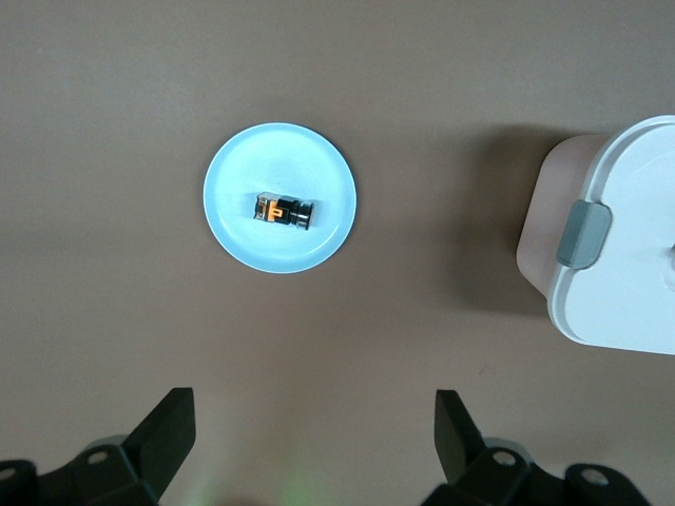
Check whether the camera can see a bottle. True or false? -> false
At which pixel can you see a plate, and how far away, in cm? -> x=280, y=158, 49 centimetres
